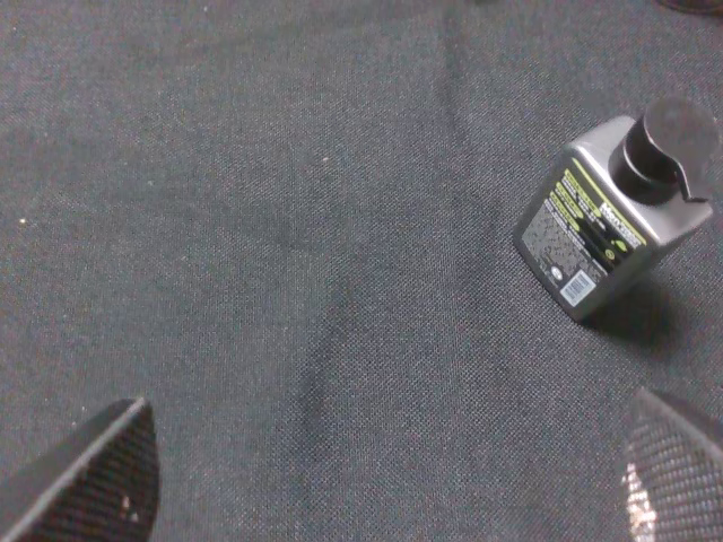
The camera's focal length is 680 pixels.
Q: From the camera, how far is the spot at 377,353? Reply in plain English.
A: The depth of the spot at 377,353 is 14.3 inches.
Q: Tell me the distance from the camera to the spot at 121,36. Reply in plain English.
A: The distance from the camera to the spot at 121,36 is 17.0 inches.
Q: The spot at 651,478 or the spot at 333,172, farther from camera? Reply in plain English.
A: Of the pair the spot at 651,478 and the spot at 333,172, the one farther out is the spot at 333,172.
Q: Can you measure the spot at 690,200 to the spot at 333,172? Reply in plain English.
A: From the spot at 690,200 to the spot at 333,172 it is 8.0 inches.
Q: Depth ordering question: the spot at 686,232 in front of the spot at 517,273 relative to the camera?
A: Yes.
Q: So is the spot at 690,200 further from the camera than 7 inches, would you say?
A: Yes.
